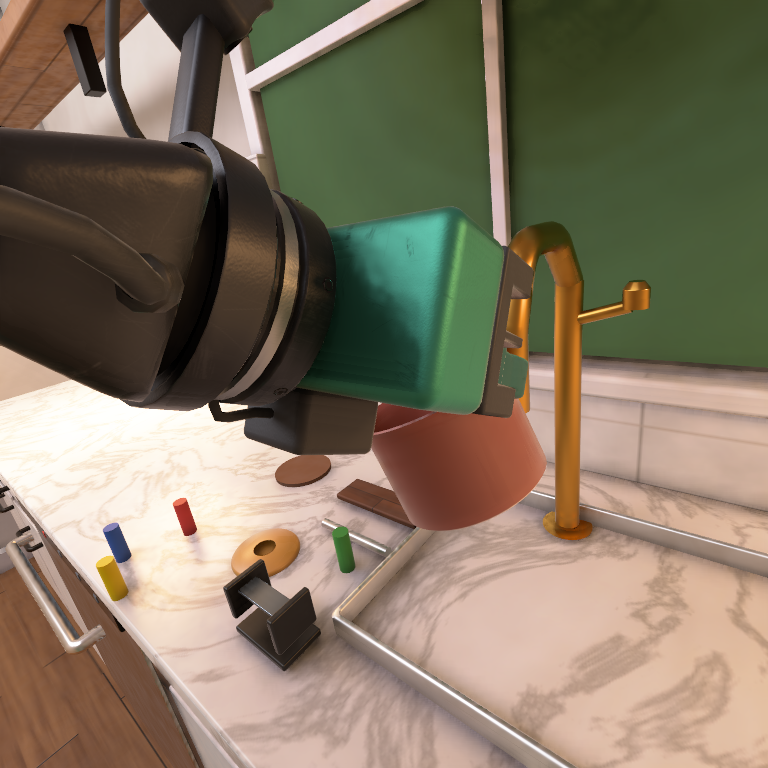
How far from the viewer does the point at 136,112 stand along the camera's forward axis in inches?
63.32

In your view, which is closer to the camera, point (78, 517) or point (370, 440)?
point (370, 440)

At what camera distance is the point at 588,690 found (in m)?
0.437

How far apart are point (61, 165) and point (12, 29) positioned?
1.545m

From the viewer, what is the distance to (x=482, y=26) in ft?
2.188

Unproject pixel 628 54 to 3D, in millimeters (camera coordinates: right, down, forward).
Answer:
(324, -436, 572)

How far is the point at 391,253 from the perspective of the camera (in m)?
0.105

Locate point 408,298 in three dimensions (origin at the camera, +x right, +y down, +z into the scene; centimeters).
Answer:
(0.6, -2.0, 10.0)

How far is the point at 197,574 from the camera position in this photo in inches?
26.61

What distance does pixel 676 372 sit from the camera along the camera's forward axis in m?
0.672

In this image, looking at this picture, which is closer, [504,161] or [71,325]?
[71,325]

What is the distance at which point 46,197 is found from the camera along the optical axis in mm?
65

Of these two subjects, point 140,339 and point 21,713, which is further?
point 21,713

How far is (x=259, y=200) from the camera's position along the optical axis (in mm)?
96

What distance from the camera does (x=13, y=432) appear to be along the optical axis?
1438mm

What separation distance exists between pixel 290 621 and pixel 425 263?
50.8 centimetres

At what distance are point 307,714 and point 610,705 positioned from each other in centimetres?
30.5

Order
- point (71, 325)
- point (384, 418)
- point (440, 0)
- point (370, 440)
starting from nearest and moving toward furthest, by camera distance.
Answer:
1. point (71, 325)
2. point (370, 440)
3. point (384, 418)
4. point (440, 0)

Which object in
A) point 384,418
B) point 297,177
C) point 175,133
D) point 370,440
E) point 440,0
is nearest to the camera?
point 175,133

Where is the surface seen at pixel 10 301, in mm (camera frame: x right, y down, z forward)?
(-58, -13, 67)

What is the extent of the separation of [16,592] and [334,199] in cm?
241.6

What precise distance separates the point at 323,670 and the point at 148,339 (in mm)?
535

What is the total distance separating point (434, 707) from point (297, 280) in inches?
19.50
